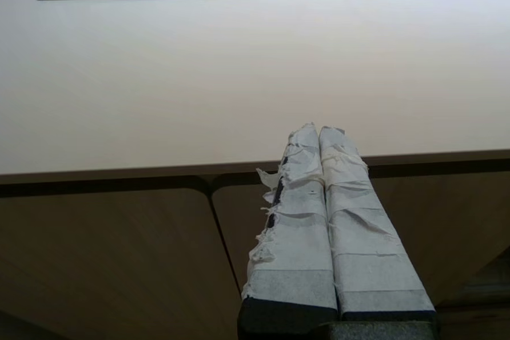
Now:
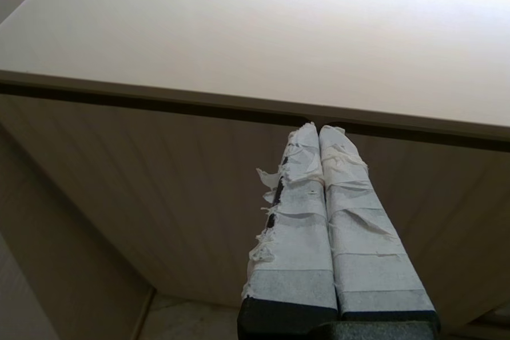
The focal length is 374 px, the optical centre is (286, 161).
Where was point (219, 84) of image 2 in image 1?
[88, 153]
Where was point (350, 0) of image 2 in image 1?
[236, 26]
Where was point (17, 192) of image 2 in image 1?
out of view
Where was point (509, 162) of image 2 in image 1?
[423, 184]
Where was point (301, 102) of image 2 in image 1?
[187, 161]
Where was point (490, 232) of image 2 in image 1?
[422, 245]
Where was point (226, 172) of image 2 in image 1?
[129, 239]
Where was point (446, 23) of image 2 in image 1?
[340, 40]
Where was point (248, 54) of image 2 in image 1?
[122, 108]
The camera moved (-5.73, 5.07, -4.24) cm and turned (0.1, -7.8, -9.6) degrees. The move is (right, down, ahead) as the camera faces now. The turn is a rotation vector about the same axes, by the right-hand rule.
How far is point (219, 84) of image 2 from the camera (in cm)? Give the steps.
Same point in image 1: (88, 153)
Lens distortion: small
Corrected for the turn = (88, 153) rotated by (-0.1, 7.8, 9.6) degrees = (153, 127)
Parallax in x = 153 - 219 = -66 px
Pixels from centre = 153 - 286 = -133 px
Depth = (focal length * move right - pixels from centre * move ahead) / parallax = (374 * (-5.73) - (-133) * (-4.24)) / (-66) = (-2143.02 - 563.92) / (-66) = -2706.94 / (-66) = 41.0 cm
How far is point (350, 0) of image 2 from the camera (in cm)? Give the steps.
Same point in image 1: (236, 26)
Lens distortion: small
Corrected for the turn = (236, 26) rotated by (-0.1, 7.8, 9.6) degrees = (310, 25)
Parallax in x = 310 - 350 = -40 px
Pixels from centre = 310 - 286 = 24 px
Depth = (focal length * move right - pixels from centre * move ahead) / parallax = (374 * (-5.73) - 24 * (-4.24)) / (-40) = (-2143.02 - (-101.76)) / (-40) = -2041.26 / (-40) = 51.0 cm
